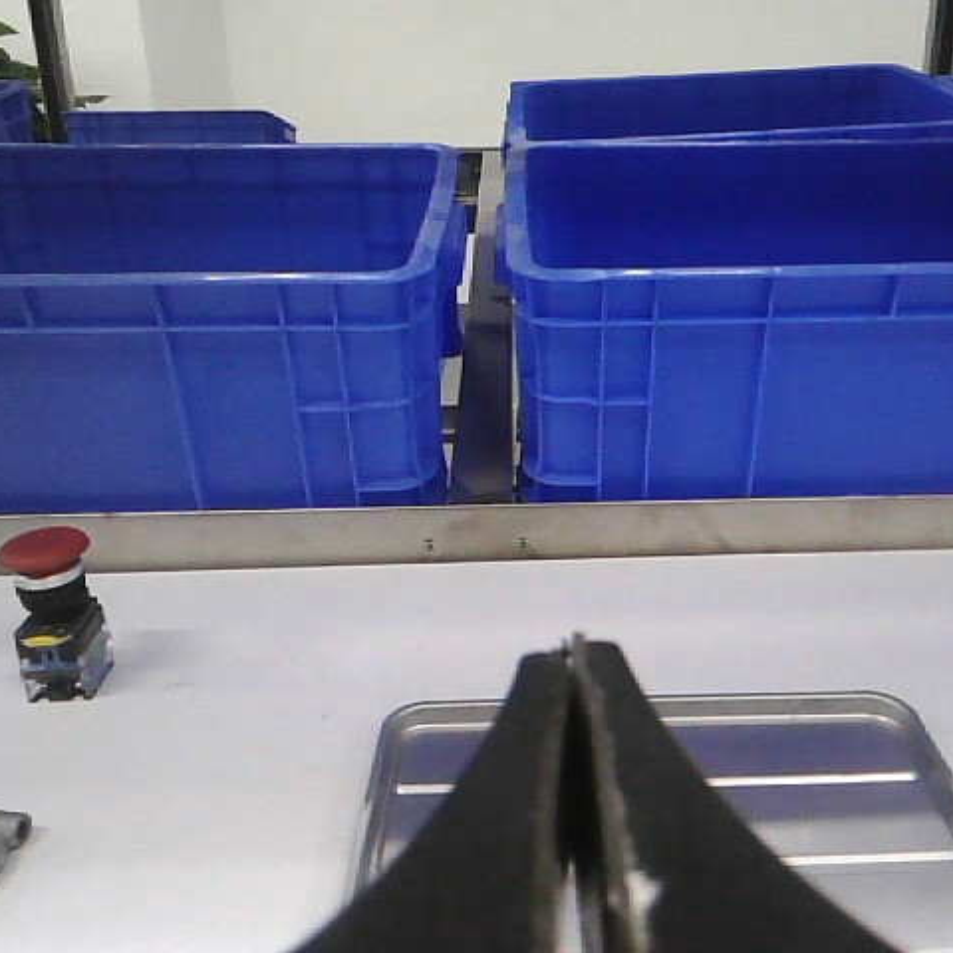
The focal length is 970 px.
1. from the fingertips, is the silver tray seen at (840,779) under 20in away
yes
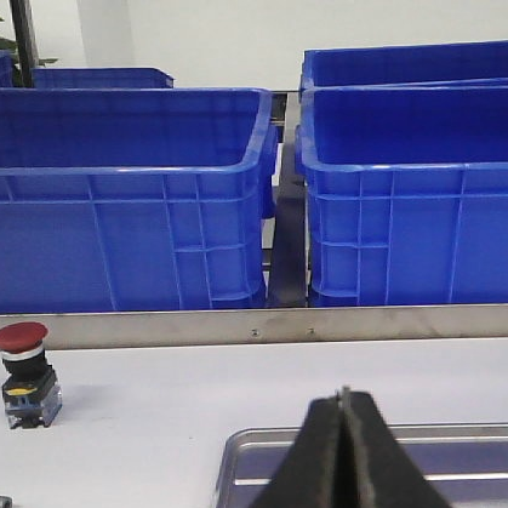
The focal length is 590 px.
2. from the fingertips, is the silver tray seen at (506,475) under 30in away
yes
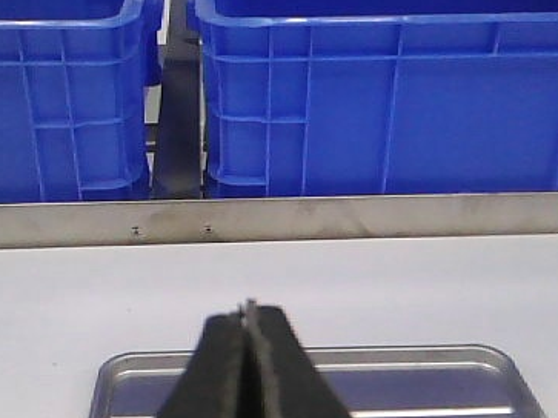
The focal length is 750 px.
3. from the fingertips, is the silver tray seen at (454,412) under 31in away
yes
